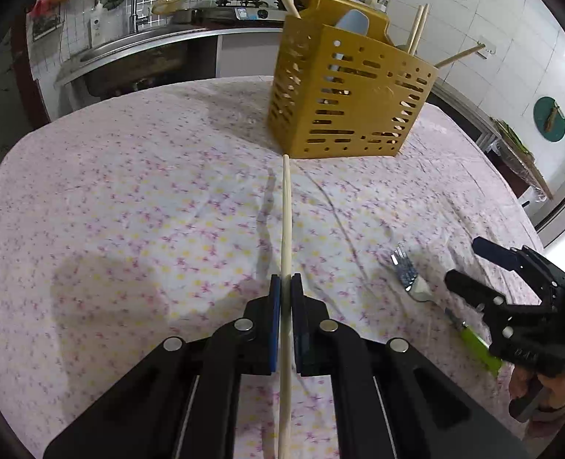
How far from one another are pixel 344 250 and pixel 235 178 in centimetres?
10.3

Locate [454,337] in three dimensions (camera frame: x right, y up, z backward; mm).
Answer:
(144, -92, -133)

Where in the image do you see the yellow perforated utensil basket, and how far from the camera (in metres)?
[343,98], 0.161 metres

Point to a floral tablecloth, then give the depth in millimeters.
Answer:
(138, 197), 153 millimeters

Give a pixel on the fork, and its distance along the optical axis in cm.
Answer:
(410, 278), 15.7 cm

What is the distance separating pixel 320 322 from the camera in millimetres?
80

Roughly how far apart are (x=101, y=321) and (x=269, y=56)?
1206 millimetres

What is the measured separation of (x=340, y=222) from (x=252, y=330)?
12.1cm

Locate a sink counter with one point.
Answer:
(138, 46)

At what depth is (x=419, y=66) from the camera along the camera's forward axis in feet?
0.464

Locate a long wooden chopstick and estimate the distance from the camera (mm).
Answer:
(286, 219), 144 mm

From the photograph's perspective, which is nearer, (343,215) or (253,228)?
(253,228)

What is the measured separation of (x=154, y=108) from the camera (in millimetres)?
222

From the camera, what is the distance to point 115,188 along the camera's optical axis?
15.3 centimetres

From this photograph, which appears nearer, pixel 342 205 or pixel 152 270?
pixel 152 270

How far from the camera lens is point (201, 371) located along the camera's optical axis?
0.179 feet

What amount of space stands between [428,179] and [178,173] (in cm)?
27.7

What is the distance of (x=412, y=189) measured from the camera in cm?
21.9

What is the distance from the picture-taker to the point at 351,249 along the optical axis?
0.534ft

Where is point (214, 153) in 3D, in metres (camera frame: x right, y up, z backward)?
(-0.062, 0.068, -0.191)

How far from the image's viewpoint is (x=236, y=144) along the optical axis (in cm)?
20.2

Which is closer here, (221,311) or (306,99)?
(221,311)
